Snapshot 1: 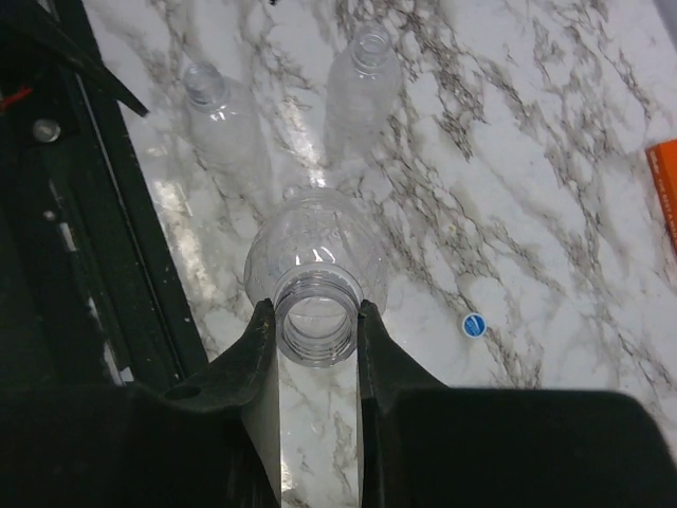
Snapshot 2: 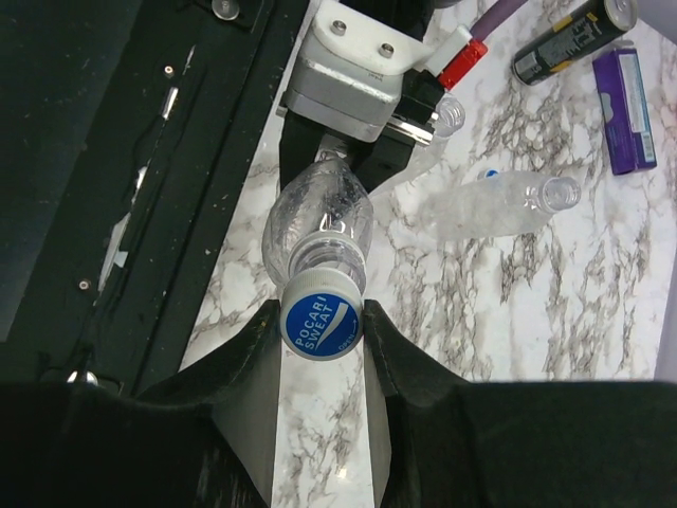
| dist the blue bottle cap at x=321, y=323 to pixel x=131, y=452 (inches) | 3.8 |
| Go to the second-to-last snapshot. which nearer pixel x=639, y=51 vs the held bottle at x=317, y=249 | held bottle at x=317, y=249 |
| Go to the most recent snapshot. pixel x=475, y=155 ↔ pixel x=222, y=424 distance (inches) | 22.7 |
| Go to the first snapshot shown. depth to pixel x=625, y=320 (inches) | 20.0 |
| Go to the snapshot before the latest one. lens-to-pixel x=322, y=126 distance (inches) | 20.0 |
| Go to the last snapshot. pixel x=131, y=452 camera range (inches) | 1.6 |
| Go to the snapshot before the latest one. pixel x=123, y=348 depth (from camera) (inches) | 18.5 |
